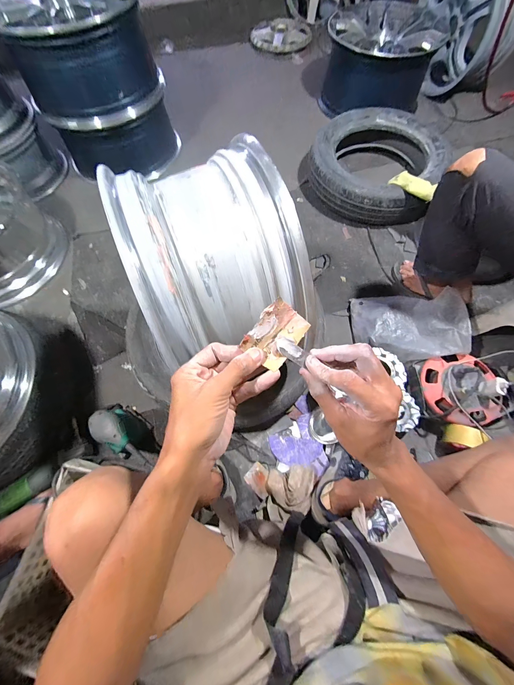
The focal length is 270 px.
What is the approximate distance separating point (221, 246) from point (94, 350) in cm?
69.5

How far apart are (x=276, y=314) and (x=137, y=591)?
0.28 m

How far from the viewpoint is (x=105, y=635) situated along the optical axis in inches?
8.57

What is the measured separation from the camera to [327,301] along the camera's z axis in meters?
0.95

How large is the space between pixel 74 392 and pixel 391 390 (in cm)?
83.6

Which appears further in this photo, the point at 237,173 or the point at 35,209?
the point at 35,209

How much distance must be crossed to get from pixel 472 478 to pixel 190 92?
1.97 metres

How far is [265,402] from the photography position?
25.69 inches

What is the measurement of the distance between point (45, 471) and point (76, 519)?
0.57 meters

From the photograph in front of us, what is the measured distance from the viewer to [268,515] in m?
0.64

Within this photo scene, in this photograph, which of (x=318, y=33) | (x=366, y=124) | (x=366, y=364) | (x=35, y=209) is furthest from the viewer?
(x=318, y=33)

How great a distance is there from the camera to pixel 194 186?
0.41 meters

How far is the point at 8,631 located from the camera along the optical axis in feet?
1.70

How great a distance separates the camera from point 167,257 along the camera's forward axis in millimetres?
363

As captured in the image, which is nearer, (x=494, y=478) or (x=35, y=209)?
(x=494, y=478)

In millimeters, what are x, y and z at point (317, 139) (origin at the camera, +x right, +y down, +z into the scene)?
(226, -760, 1008)

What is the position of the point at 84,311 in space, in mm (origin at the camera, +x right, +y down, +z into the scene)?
(-591, -107, 920)

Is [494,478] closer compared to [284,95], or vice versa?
[494,478]

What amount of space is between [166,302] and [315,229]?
2.805 feet

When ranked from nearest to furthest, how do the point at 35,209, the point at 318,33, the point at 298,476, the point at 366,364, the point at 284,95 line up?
1. the point at 366,364
2. the point at 298,476
3. the point at 35,209
4. the point at 284,95
5. the point at 318,33

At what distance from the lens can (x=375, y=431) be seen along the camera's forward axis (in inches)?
10.51

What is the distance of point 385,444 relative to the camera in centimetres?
27.7

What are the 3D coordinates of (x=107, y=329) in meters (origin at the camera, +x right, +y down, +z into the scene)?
(-0.499, -0.044, 0.896)
